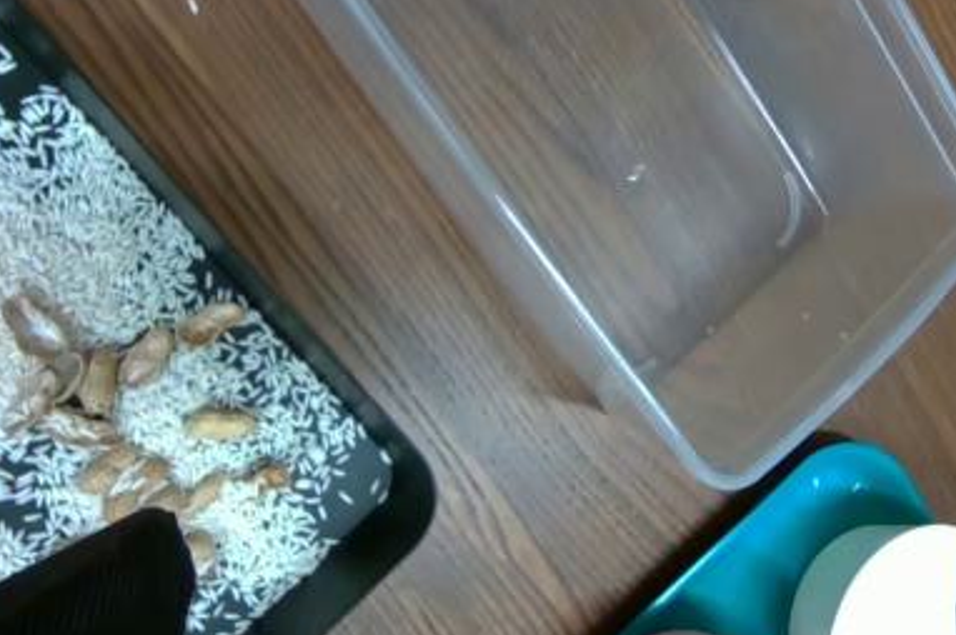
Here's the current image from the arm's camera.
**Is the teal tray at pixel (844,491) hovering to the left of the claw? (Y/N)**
N

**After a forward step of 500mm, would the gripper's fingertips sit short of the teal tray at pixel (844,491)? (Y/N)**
N

